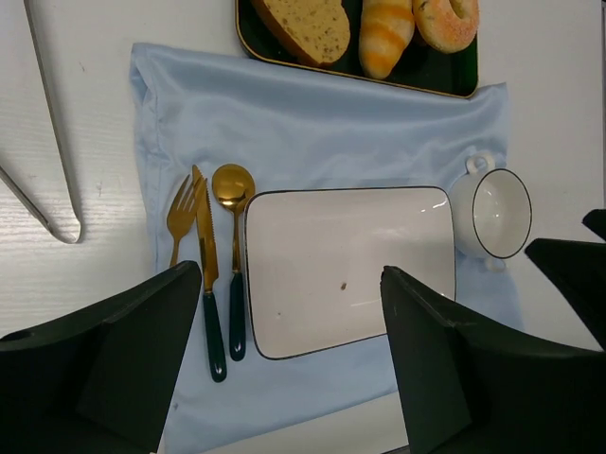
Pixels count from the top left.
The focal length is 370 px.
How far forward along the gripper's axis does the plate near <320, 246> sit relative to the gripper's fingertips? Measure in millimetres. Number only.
144
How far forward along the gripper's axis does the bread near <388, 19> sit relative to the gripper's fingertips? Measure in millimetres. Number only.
338
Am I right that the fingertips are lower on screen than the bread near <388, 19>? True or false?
true
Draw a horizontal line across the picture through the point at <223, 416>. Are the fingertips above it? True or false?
true
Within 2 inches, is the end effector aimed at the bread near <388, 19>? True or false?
false
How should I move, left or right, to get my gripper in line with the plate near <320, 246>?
right
